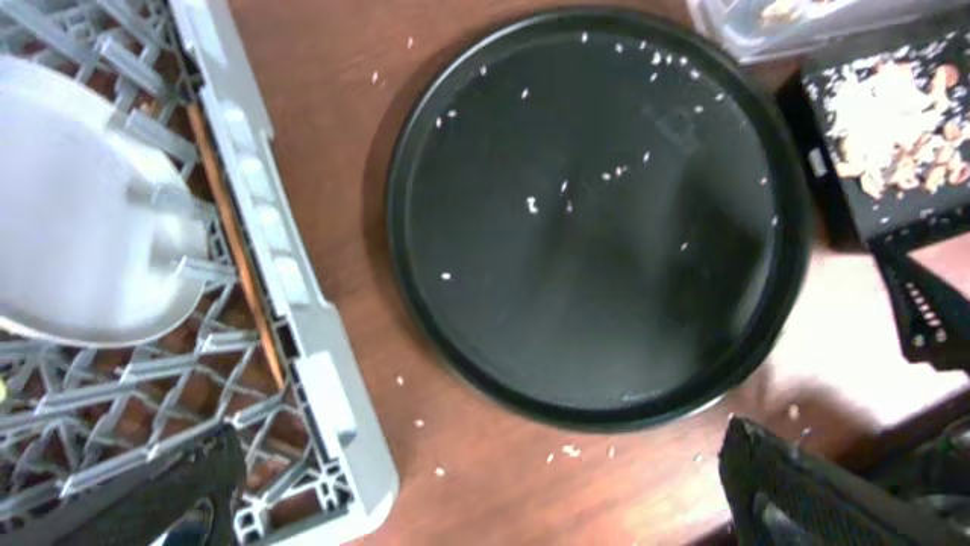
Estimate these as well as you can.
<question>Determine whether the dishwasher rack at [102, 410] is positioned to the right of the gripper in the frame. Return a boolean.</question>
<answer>False</answer>
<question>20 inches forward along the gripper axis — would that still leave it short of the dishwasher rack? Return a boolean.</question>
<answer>False</answer>
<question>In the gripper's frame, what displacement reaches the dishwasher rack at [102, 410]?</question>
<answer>Left by 11.8 inches / down by 7.5 inches / forward by 8.8 inches</answer>
